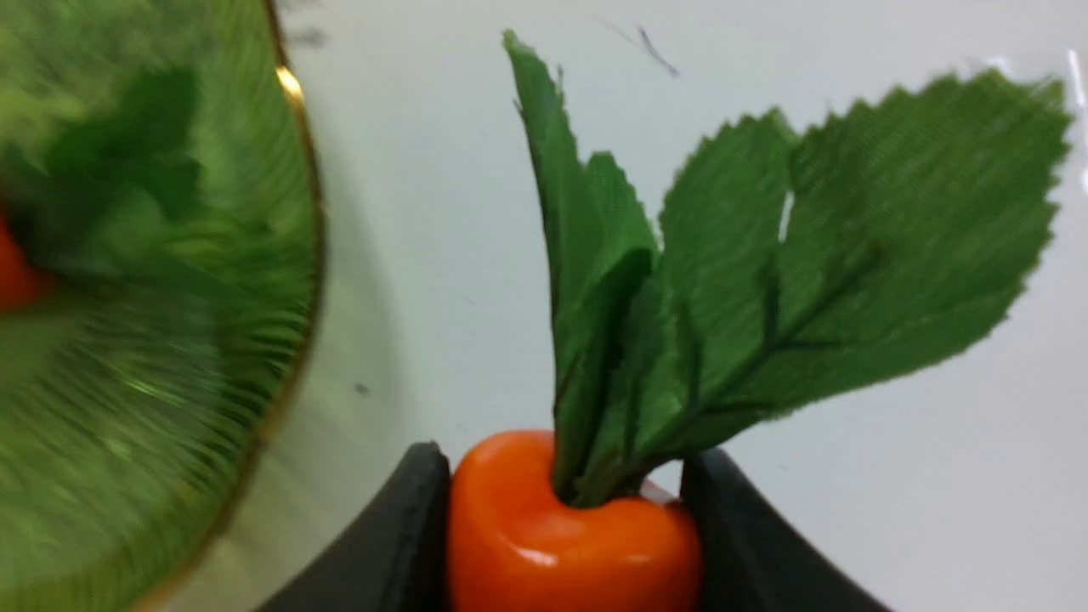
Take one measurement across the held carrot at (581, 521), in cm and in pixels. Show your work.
True size ≈ 3.0 cm
Edges: (449, 521), (692, 521)
Apparent size = 692 - 449 = 243 px
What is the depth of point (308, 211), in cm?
21.3
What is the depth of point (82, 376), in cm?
20.4
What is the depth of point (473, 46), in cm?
22.3
